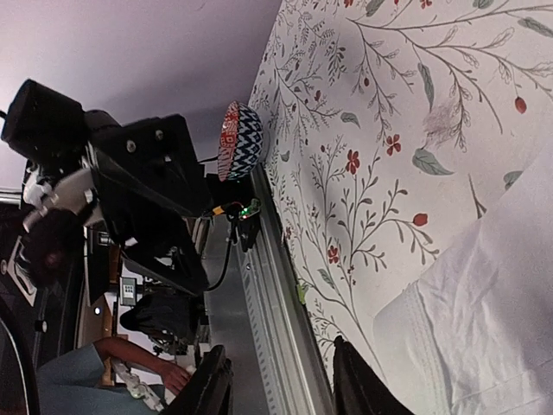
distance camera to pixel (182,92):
55.9 cm
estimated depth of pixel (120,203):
19.7 cm
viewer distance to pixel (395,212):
17.6 cm
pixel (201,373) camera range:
7.2 cm
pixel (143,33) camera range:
44.6 cm
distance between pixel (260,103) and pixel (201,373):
44.5 cm
